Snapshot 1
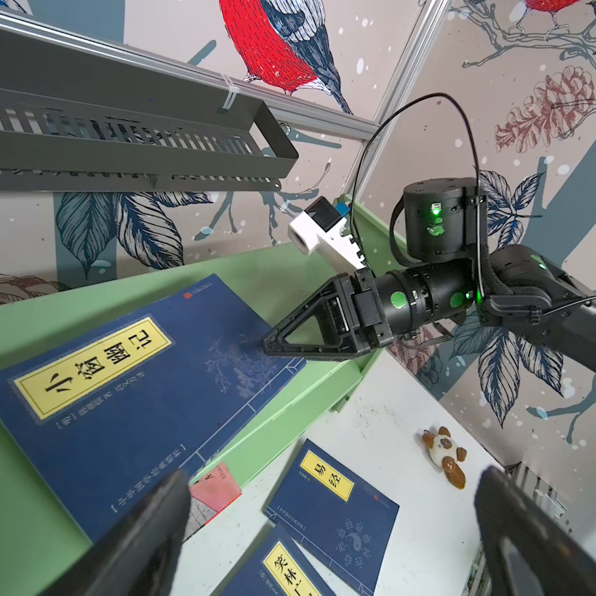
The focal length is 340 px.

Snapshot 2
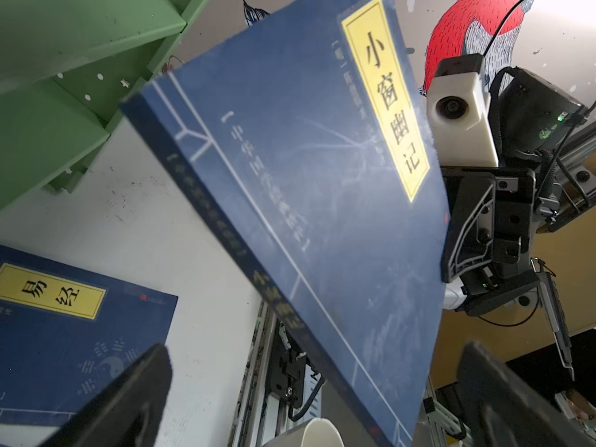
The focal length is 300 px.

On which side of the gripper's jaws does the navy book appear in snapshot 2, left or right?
Left
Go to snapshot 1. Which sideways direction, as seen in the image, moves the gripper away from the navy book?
Right
